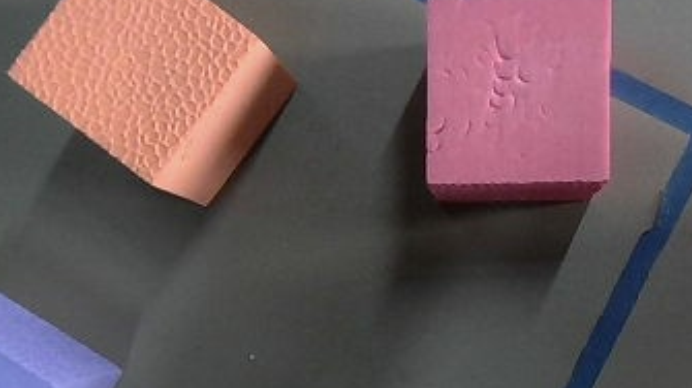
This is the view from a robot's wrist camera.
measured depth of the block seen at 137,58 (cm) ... 31.1
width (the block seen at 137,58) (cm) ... 7.9
